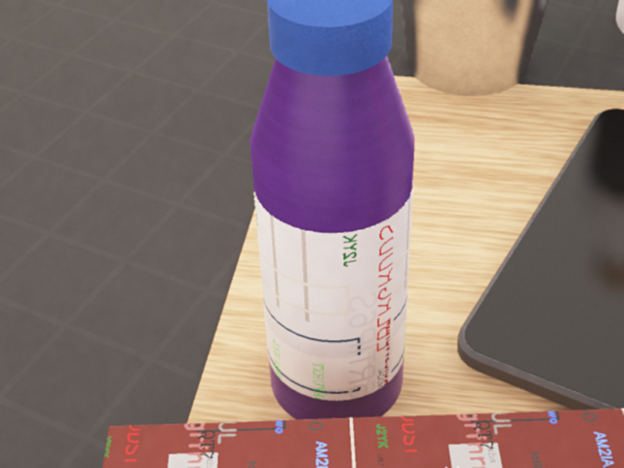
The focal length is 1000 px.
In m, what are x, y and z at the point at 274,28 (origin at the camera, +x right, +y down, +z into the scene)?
(-0.009, -0.048, 0.235)

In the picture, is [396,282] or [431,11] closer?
[396,282]

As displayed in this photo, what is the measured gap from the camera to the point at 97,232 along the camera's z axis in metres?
0.389

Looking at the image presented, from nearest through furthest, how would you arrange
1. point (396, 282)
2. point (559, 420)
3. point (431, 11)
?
point (559, 420) → point (396, 282) → point (431, 11)

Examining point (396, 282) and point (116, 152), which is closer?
point (396, 282)

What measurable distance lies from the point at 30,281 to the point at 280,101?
0.165 m

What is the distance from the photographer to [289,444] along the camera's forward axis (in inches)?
10.10

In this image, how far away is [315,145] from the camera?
245 mm

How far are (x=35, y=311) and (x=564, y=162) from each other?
0.714 ft

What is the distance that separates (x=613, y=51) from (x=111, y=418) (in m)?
0.298

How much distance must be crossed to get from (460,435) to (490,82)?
8.86 inches

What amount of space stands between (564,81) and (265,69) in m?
0.138

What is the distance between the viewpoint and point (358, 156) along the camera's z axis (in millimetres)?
246

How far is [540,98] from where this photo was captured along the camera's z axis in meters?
0.446

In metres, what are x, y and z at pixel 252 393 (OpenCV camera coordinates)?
(-0.020, 0.052, 0.326)

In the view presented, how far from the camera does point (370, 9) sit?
23.1 centimetres

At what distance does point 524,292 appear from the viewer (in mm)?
345

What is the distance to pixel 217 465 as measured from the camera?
9.94 inches

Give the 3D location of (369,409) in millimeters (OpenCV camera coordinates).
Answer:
(18, 55, 311)

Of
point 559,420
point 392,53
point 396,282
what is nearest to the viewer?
point 559,420

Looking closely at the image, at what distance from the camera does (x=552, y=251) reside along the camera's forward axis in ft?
1.183

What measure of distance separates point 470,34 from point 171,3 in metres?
0.176

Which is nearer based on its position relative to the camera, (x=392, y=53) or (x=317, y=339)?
(x=317, y=339)
